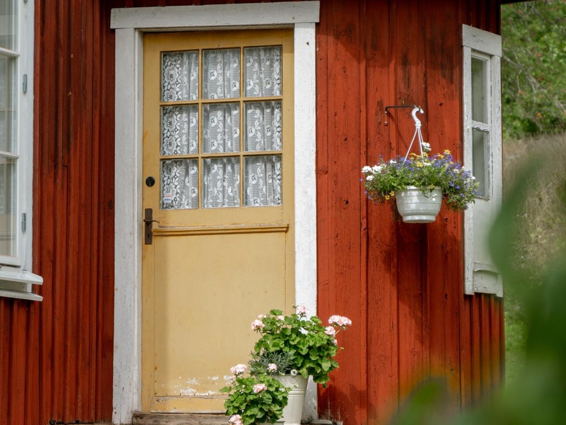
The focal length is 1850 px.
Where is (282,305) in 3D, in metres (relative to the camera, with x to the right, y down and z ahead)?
(0.00, 0.51, 10.04)

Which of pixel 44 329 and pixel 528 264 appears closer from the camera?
pixel 528 264

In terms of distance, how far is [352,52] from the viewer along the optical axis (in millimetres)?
10039

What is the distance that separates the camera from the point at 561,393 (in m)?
0.86

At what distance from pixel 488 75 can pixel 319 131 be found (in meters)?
1.27

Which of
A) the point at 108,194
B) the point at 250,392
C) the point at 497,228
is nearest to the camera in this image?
the point at 497,228

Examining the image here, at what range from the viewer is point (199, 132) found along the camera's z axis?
407 inches

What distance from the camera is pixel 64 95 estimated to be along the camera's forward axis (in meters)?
9.62

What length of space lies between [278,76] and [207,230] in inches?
37.1

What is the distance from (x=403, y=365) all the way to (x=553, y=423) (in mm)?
8923

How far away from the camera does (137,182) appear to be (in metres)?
10.3

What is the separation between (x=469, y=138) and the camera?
1026cm

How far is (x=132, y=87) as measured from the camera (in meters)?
10.3

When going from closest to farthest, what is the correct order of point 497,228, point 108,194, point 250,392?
point 497,228 < point 250,392 < point 108,194

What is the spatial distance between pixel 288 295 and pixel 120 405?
1082mm

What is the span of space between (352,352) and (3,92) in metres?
2.46

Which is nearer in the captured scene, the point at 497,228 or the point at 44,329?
the point at 497,228

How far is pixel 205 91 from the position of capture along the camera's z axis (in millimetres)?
10390

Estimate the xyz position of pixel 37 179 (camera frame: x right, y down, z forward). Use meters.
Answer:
(-1.20, -0.16, 9.05)

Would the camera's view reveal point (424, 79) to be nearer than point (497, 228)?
No

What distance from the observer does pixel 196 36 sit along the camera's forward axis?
10.4 m

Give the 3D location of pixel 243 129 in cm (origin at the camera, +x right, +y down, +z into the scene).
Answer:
(-22, -46, 1024)

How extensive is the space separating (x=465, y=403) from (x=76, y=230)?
882cm
